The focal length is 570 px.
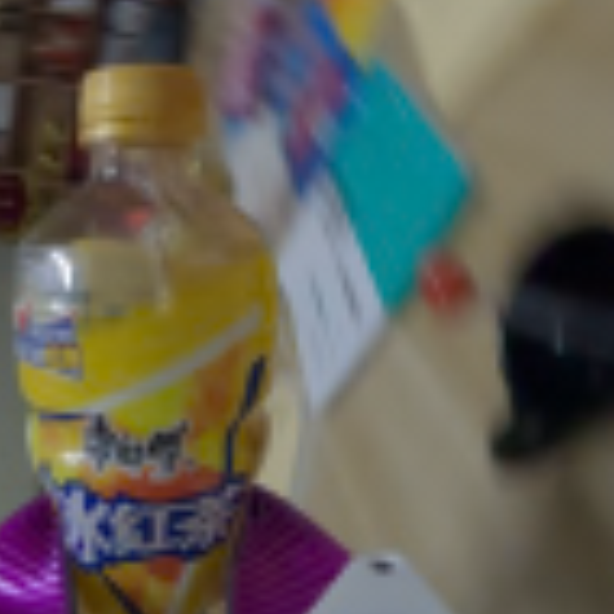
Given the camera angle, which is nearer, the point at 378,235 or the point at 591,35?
the point at 591,35

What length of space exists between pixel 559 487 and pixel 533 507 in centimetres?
2.1

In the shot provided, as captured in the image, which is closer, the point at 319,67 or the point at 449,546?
the point at 449,546

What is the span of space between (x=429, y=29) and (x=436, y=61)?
30 millimetres

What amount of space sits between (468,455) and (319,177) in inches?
13.32

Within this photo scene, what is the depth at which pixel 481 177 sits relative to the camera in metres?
0.359

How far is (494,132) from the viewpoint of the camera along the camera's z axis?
0.347 metres

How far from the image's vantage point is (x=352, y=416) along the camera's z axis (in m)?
0.481

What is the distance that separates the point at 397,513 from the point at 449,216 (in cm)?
21.0

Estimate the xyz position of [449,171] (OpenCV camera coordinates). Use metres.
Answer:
(0.102, -0.089, 0.375)

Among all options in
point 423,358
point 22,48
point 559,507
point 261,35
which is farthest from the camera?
point 22,48

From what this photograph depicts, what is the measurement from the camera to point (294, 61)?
0.654 m

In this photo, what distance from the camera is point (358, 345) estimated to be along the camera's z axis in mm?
483

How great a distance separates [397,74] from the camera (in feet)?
1.462

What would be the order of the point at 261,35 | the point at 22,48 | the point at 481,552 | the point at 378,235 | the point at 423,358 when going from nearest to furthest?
the point at 481,552 < the point at 423,358 < the point at 378,235 < the point at 261,35 < the point at 22,48

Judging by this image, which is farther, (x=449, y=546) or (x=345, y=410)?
(x=345, y=410)

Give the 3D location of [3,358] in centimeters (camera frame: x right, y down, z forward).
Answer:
(-128.6, 24.3, 218.2)

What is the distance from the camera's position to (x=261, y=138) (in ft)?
2.474

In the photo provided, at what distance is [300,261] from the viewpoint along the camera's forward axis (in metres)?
0.592

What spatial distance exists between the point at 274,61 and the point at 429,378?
51.2cm

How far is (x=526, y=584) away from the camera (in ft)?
0.861

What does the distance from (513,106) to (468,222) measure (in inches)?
3.26

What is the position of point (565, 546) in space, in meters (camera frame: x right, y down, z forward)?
(0.142, 0.120, 0.246)
